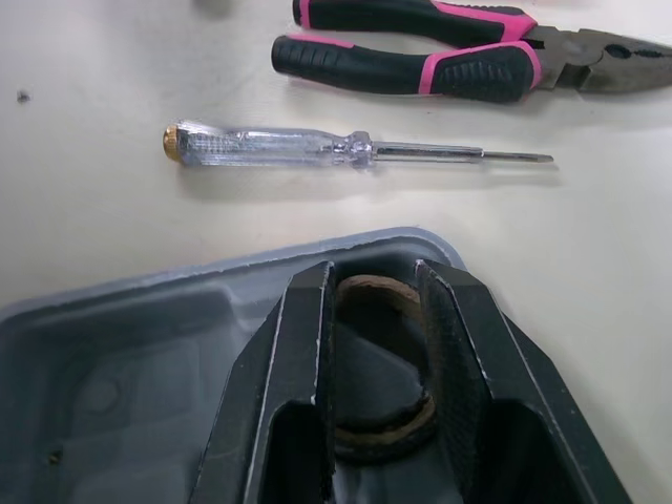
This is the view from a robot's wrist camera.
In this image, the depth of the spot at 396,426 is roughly 9.1 cm.
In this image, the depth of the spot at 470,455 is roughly 6.4 cm.
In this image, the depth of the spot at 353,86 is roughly 14.7 cm.
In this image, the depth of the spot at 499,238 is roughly 12.7 cm.
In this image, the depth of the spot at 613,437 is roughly 9.8 cm.
